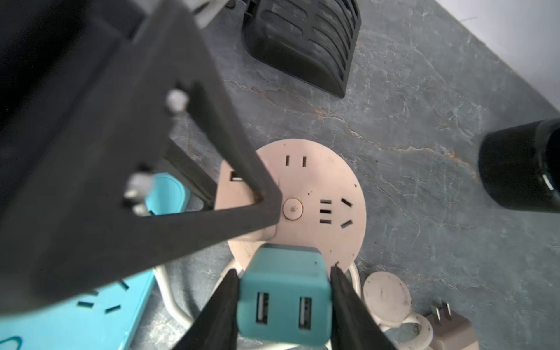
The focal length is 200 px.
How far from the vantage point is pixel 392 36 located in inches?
8.90

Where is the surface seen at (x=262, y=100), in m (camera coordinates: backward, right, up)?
(-0.185, -0.016, 0.063)

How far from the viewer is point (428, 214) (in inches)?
8.32

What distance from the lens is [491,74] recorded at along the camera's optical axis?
0.25m

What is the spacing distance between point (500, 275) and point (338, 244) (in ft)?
0.79

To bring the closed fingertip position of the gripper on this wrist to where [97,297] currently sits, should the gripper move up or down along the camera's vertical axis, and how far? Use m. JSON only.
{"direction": "down", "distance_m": 0.020}

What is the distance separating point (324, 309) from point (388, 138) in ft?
0.62

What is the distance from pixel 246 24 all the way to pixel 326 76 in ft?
0.26

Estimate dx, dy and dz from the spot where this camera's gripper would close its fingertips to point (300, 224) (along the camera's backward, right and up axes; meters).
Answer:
(-0.031, 0.013, 0.019)

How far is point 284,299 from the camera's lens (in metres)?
0.08

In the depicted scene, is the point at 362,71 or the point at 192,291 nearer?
the point at 192,291

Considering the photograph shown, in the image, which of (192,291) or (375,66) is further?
(375,66)

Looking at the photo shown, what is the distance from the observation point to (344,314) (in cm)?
6.3

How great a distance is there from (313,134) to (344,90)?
0.175 ft

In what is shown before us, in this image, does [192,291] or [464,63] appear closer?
[192,291]

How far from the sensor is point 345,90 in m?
0.20

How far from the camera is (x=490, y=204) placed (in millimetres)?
230

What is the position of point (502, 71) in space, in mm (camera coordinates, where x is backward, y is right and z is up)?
(-245, 280, 118)

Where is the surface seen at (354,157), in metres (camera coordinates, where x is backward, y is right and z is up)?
(-0.200, 0.076, 0.014)

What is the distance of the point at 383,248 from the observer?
0.20 metres

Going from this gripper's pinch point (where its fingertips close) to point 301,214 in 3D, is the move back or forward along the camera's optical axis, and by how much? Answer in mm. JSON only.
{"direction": "forward", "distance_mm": 31}

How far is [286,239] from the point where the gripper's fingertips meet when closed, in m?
0.03

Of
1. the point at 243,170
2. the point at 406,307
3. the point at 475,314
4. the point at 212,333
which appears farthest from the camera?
the point at 475,314

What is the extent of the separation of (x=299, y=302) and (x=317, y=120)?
0.16 metres

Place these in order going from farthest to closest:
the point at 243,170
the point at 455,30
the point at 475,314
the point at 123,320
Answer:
the point at 455,30
the point at 475,314
the point at 123,320
the point at 243,170

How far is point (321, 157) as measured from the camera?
0.13m

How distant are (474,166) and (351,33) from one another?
204mm
